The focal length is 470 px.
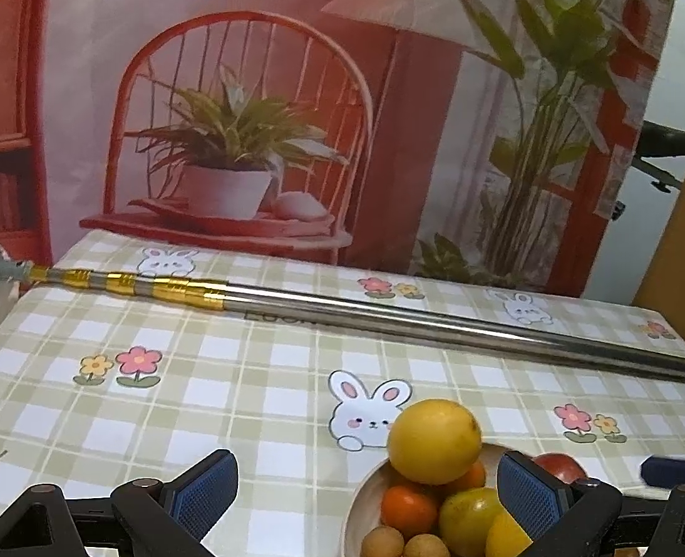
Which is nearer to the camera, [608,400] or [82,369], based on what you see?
[82,369]

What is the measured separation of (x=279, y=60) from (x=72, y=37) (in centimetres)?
33.1

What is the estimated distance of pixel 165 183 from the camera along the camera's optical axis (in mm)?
712

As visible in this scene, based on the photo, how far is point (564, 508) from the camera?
0.297ft

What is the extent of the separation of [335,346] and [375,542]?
23.0 cm

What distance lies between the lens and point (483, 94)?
699 mm

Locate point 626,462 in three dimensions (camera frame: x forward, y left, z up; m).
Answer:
(0.356, -0.267, -0.164)

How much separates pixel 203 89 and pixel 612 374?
0.680 metres

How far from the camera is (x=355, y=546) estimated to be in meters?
0.240

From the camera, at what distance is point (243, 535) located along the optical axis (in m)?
0.256

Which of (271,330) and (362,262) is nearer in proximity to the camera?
(271,330)

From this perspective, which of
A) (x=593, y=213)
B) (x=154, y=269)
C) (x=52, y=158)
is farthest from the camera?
(x=593, y=213)

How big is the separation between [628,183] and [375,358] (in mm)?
940

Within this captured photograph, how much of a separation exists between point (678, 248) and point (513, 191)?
314mm

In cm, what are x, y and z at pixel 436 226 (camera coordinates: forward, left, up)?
(81.0, -16.2, 9.3)

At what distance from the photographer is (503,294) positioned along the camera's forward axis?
0.632 metres

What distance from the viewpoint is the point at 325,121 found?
27.57 inches

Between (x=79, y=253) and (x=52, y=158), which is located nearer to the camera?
(x=79, y=253)

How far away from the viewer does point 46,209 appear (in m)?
0.684

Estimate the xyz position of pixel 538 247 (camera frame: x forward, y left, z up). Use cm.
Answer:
(83.4, -36.7, 6.7)

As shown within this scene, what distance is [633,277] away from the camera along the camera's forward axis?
1.153 m

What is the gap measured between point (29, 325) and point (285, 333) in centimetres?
26.7

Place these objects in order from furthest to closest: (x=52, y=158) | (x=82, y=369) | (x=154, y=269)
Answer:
(x=52, y=158)
(x=154, y=269)
(x=82, y=369)
